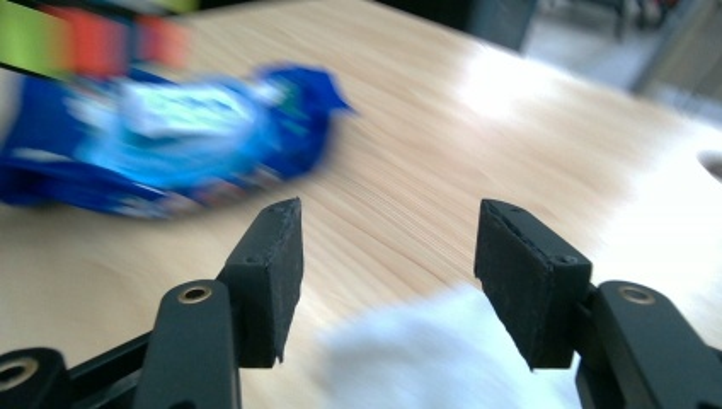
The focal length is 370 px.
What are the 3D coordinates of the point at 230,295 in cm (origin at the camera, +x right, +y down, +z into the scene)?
(-2.5, 1.7, 7.1)

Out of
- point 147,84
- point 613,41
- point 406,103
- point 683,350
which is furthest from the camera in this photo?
point 613,41

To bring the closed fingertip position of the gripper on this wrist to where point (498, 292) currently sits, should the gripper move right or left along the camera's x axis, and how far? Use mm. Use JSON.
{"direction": "right", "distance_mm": 25}

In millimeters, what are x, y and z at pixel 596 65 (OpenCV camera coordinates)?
(1465, -863, 2258)

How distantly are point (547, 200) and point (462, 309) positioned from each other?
0.115 metres

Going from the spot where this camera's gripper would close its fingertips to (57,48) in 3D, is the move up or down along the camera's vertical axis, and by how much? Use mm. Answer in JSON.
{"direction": "up", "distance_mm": 57}

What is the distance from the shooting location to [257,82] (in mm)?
278

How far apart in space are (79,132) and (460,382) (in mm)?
252

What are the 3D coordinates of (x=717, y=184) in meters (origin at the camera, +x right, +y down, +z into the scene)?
(0.269, -0.016, 0.276)

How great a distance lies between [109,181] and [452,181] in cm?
20.5

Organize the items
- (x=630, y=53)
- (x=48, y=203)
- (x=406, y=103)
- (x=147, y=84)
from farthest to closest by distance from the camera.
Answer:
(x=630, y=53)
(x=406, y=103)
(x=147, y=84)
(x=48, y=203)

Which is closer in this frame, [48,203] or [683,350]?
[683,350]

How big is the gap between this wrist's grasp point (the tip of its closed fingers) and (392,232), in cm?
10.5

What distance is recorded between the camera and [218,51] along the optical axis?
1.270ft

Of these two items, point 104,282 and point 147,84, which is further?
point 147,84

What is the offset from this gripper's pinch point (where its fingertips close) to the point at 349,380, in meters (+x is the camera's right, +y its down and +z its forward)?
(-0.013, 0.065, 0.041)

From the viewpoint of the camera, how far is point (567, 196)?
0.826 feet

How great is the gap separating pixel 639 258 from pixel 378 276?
0.156 m

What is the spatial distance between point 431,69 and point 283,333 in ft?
1.213

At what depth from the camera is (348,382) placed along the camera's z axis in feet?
0.501

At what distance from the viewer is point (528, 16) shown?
170.0 centimetres

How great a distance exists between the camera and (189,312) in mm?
62

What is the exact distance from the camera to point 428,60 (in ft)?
1.340

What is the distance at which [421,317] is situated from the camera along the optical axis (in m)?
0.177

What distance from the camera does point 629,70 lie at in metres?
2.239

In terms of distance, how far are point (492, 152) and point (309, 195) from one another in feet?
0.485

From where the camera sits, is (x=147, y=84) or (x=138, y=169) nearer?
(x=138, y=169)
